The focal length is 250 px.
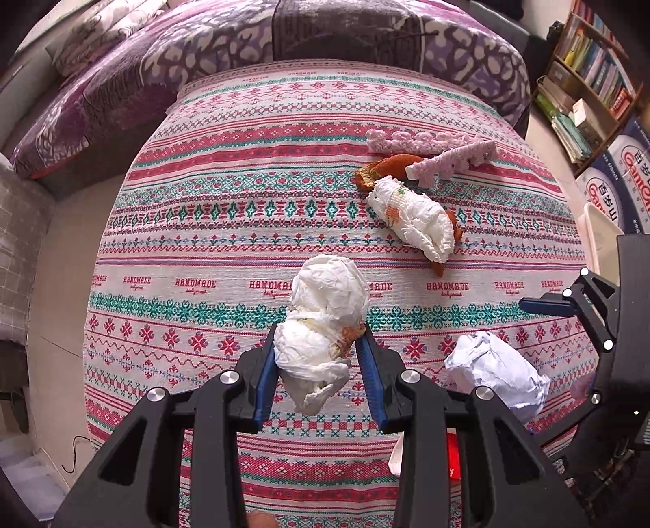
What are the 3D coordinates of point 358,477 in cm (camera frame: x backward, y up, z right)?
(-14.1, -16.1, 2.9)

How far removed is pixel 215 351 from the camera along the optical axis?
0.575 feet

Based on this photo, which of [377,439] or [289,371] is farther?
[377,439]

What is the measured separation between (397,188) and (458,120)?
180mm

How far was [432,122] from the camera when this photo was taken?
0.237 metres

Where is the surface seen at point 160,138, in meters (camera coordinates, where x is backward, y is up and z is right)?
(-0.252, 0.175, -0.214)

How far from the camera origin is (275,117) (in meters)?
0.241

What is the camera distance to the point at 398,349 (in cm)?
17.4

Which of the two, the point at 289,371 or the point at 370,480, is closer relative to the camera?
the point at 289,371

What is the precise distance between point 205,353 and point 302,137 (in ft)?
0.732

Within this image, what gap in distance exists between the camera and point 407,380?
2.93 inches

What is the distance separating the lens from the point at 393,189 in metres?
0.187

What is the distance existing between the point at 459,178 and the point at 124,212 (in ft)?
1.226

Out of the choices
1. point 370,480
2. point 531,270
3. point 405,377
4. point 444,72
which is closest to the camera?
point 405,377

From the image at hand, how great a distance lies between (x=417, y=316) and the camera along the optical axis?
0.181 meters

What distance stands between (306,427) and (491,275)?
20.0cm

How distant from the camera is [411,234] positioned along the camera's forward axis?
16.7 cm

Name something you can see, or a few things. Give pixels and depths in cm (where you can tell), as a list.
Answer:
- patterned tablecloth (211,244): 20.5 cm
- bookshelf (589,81)
- purple patterned sofa (244,49)
- crumpled white tissue wad (325,321): 9.4 cm
